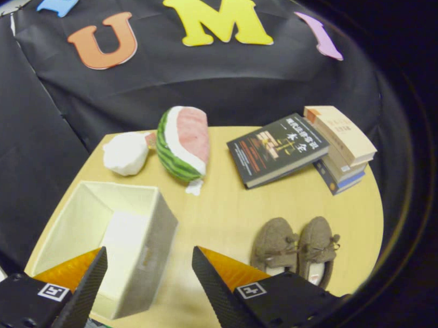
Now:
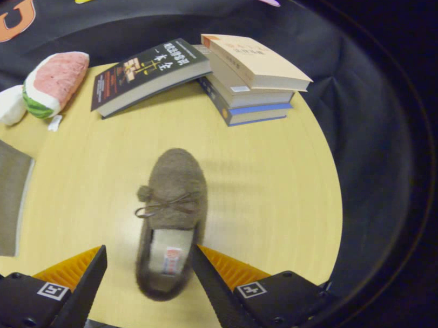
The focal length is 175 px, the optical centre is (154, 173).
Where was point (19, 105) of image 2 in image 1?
[142, 157]
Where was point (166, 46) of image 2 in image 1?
[289, 122]
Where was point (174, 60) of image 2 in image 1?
[306, 142]
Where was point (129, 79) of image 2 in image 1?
[273, 155]
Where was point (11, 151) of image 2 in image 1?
[169, 215]
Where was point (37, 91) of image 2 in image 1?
[186, 151]
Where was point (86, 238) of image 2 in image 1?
hidden
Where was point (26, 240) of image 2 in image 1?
[168, 301]
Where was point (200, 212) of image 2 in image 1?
[333, 255]
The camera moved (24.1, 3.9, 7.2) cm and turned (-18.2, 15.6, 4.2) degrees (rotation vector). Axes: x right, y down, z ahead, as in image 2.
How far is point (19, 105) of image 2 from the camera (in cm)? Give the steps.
In image 1: (142, 157)
Lens distortion: too large to triangulate
Estimated depth ≈ 38.3 cm
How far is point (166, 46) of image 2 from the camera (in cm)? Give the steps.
In image 1: (289, 122)
Lens distortion: too large to triangulate
Estimated depth ≈ 30.7 cm
